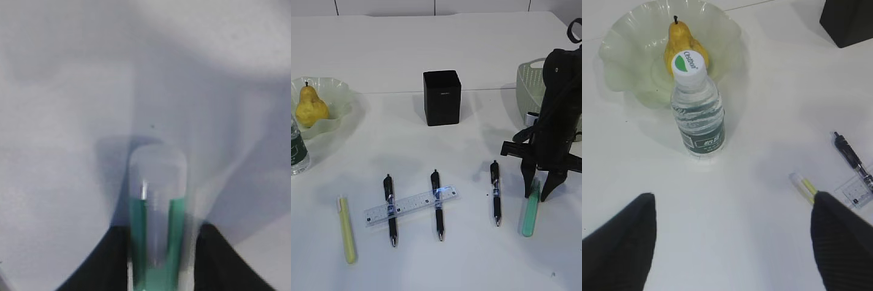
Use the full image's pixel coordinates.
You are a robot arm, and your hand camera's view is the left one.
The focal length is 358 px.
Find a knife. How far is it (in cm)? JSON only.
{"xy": [159, 220], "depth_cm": 9.9}
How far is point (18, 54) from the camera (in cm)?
8.7
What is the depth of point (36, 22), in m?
0.083
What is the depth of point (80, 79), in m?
0.090
